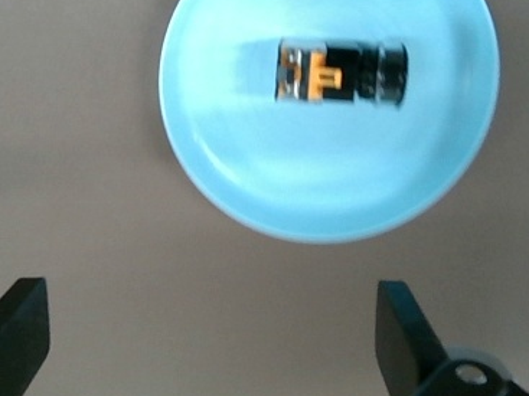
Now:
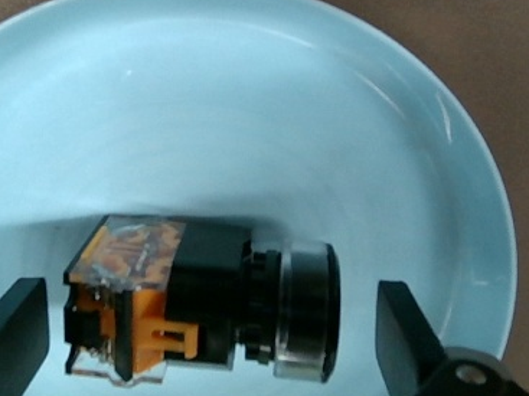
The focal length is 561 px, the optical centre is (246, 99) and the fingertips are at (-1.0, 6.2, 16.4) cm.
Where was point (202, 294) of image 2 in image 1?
[342, 59]
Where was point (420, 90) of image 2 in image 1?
out of view
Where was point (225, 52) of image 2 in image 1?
out of view
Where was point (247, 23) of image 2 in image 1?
out of view
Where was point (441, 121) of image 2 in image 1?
out of view
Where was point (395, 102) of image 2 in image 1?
out of view
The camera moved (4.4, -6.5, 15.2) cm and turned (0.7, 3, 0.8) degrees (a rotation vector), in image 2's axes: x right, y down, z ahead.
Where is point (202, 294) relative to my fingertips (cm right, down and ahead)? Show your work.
Same point in image 1: (342, 59)
Lens distortion: small
Without the rotation = (342, 59) rotated by (-0.7, -3, -0.8) degrees = (311, 65)
Disparity in y = 65 - 294 = -229 px
Pixels from centre = 65 - 99 = -34 px
Depth = (focal length × move down - pixels from centre × move ahead) / disparity = (561 × (-6.5) - (-34) × 15.2) / (-229) = (-3646.5 - (-516.8)) / (-229) = -3129.7 / (-229) = 13.7 cm
Right of the camera = (x - centre x) × depth / focal length = (202 - 246) × 13.7 / 561 = -1.1 cm
Down from the camera = (y - centre y) × depth / focal length = (294 - 99) × 13.7 / 561 = 4.8 cm
From the fingertips = (right, down, depth) - fingertips = (-1.1, 4.8, 13.7) - (-1.0, 6.2, 16.4) = (-0.1, -1.4, -2.7) cm
Would the fingertips close on that exact spot? maybe
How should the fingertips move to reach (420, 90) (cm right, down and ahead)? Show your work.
Same point in image 1: out of view, so can't triangulate
Depth by eye ≈ 14.9 cm
Right of the camera = (x - centre x) × depth / focal length = (420 - 246) × 14.9 / 561 = 4.6 cm
Down from the camera = (y - centre y) × depth / focal length = (90 - 99) × 14.9 / 561 = -0.2 cm
From the fingertips = (right, down, depth) - fingertips = (4.6, -0.2, 14.9) - (-1.0, 6.2, 16.4) = (5.6, -6.4, -1.5) cm
Would the fingertips close on that exact spot? no
